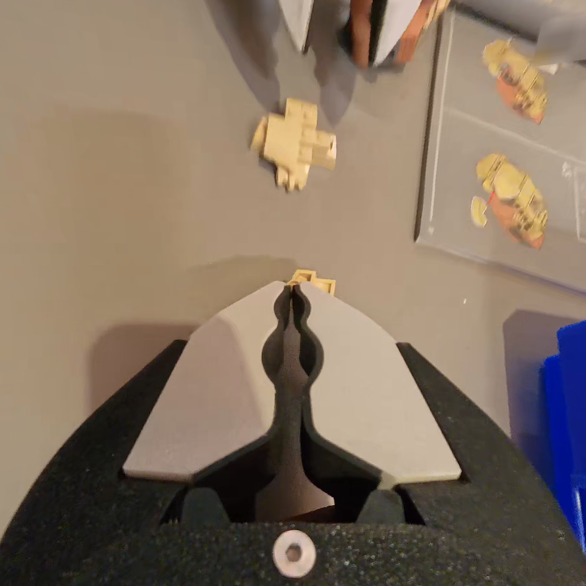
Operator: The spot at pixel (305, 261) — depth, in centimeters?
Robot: 17.5 cm
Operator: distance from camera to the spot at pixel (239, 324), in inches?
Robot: 4.0 in
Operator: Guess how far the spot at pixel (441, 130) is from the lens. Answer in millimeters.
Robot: 218 mm
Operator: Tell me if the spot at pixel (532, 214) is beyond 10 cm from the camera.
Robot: yes
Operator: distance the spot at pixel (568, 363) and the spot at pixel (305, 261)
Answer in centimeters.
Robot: 12.5 cm
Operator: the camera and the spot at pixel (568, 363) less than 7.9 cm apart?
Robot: no
